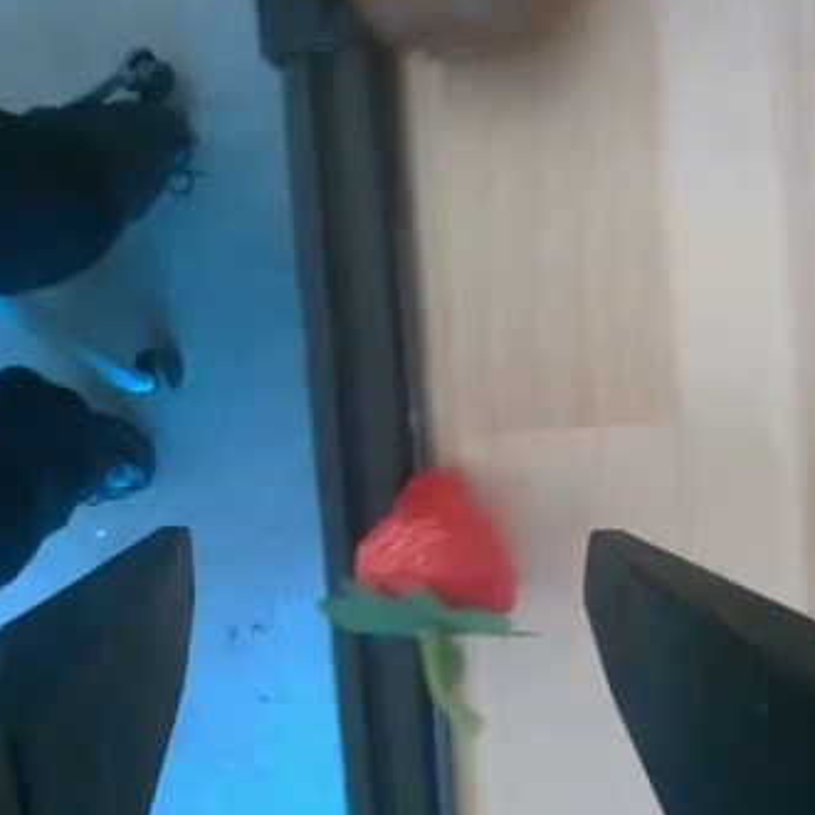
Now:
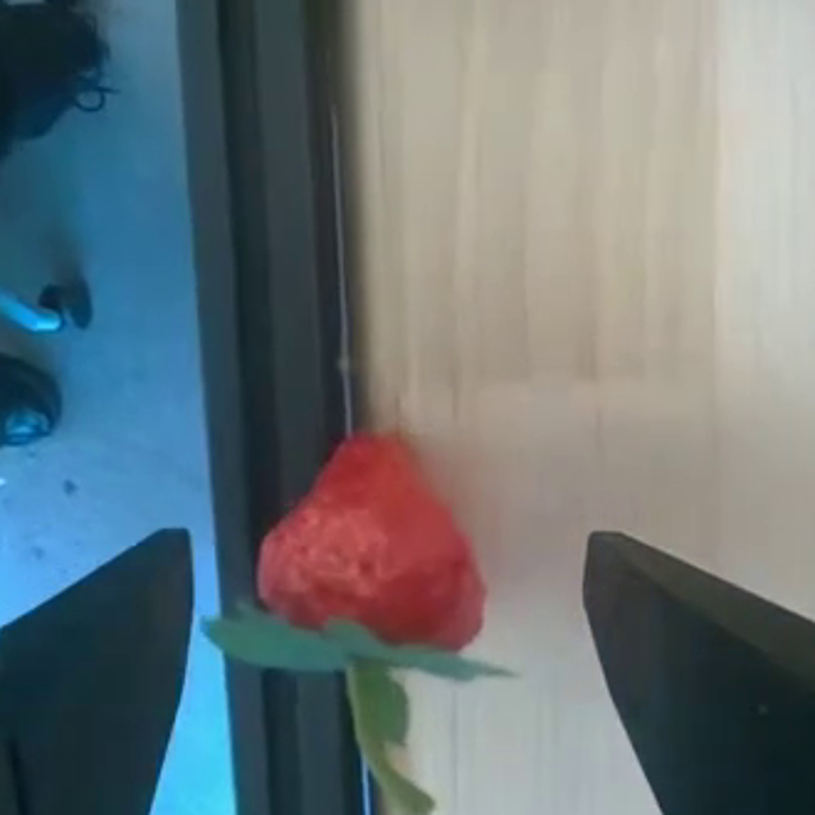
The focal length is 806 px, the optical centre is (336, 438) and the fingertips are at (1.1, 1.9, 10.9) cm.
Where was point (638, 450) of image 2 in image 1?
[627, 479]
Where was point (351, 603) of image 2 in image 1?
[423, 581]
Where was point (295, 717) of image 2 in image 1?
[383, 694]
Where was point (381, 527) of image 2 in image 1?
[443, 532]
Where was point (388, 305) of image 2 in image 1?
[443, 376]
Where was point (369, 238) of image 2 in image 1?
[428, 329]
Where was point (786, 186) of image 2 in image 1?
[721, 288]
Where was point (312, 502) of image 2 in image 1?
[392, 517]
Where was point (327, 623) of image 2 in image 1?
[405, 594]
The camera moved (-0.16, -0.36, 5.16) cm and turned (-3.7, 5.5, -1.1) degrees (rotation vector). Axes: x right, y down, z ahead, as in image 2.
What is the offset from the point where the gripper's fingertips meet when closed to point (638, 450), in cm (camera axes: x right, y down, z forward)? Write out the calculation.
Match in image 1: (627, 479)
Lens distortion: small
With the camera's turn undone = (627, 479) rotated by (3.7, -5.5, 1.1) degrees = (542, 431)
Disparity in x = 542 - 638 = -96 px
Pixels from centre = 542 - 336 = 206 px
Depth = (focal length * move right - pixels from centre * move ahead) / disparity = (806 * (-0.16) - 206 * 5.16) / (-96) = (-128.96 - 1062.96) / (-96) = -1191.92 / (-96) = 12.4 cm
Right of the camera = (x - centre x) * depth / focal length = (638 - 336) * 12.4 / 806 = 4.6 cm
Down from the camera = (y - centre y) * depth / focal length = (450 - 438) * 12.4 / 806 = 0.2 cm
Offset = (right, down, depth) - fingertips = (4.6, 0.2, 12.4) - (1.1, 1.9, 10.9) = (3.5, -1.7, 1.5) cm
Is that point where the fingertips would close? no
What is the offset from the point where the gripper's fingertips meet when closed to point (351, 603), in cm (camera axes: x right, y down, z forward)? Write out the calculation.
Match in image 1: (423, 581)
Lens distortion: small
With the camera's turn undone = (423, 581) rotated by (3.7, -5.5, 1.1) degrees = (343, 528)
Disparity in y = 528 - 603 = -75 px
Pixels from centre = 528 - 438 = 90 px
Depth = (focal length * move down - pixels from centre * move ahead) / disparity = (806 * (-0.36) - 90 * 5.16) / (-75) = (-290.16 - 464.4) / (-75) = -754.56 / (-75) = 10.1 cm
Right of the camera = (x - centre x) * depth / focal length = (351 - 336) * 10.1 / 806 = 0.2 cm
Down from the camera = (y - centre y) * depth / focal length = (603 - 438) * 10.1 / 806 = 2.1 cm
Offset = (right, down, depth) - fingertips = (0.2, 2.1, 10.1) - (1.1, 1.9, 10.9) = (-0.9, 0.2, -0.8) cm
Is that point where the fingertips would close? yes
